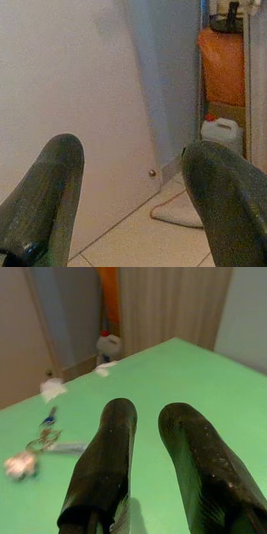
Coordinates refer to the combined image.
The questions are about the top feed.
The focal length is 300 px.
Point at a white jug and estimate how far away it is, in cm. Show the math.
Position in the image: (222, 135)
Edges: (203, 123), (242, 140)
Size in pixels = √((242 - 203)² + (140 - 123)²) = 43 px
Real size ≈ 17.2 cm
Distance = focal length × real size / size in pixels = 300 × 17.2 / 43 = 120.0 cm
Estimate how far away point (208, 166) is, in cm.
8.4
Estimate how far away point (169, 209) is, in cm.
115.7
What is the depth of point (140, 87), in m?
1.11
